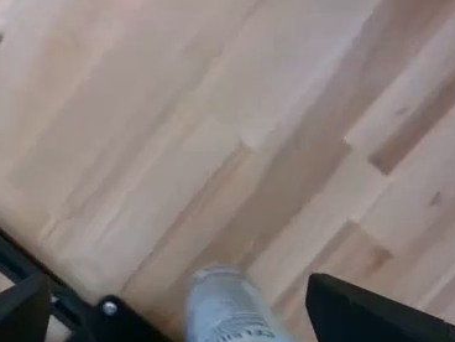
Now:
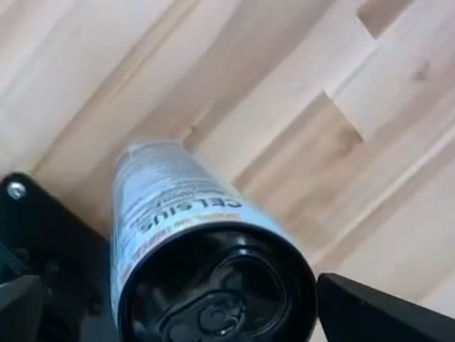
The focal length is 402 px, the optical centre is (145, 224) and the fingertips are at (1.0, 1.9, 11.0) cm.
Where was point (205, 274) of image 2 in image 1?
out of view
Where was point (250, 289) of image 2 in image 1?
out of view
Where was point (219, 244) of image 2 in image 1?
out of view
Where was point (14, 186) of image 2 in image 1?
[107, 305]
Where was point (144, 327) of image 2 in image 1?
out of view
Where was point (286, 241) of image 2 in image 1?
out of view
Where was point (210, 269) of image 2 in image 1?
out of view
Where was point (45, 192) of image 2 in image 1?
[131, 309]
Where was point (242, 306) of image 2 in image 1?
out of view
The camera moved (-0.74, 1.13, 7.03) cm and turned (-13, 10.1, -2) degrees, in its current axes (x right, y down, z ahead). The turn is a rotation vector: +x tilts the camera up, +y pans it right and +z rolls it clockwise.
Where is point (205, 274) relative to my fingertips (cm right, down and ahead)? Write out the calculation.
Same point in image 1: out of view, so can't triangulate
Depth ≈ 10.5 cm
Right of the camera = (x - centre x) * depth / focal length = (205 - 145) * 10.5 / 402 = 1.6 cm
Down from the camera = (y - centre y) * depth / focal length = (274 - 224) * 10.5 / 402 = 1.3 cm
Offset = (right, down, depth) - fingertips = (1.6, 1.3, 10.5) - (1.0, 1.9, 11.0) = (0.6, -0.6, -0.5) cm
Between the fingers? yes
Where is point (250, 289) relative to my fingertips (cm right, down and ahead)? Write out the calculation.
Same point in image 1: out of view, so can't triangulate
Depth ≈ 10.8 cm
Right of the camera = (x - centre x) * depth / focal length = (250 - 145) * 10.8 / 402 = 2.8 cm
Down from the camera = (y - centre y) * depth / focal length = (289 - 224) * 10.8 / 402 = 1.7 cm
Offset = (right, down, depth) - fingertips = (2.8, 1.7, 10.8) - (1.0, 1.9, 11.0) = (1.8, -0.2, -0.2) cm
Between the fingers? yes
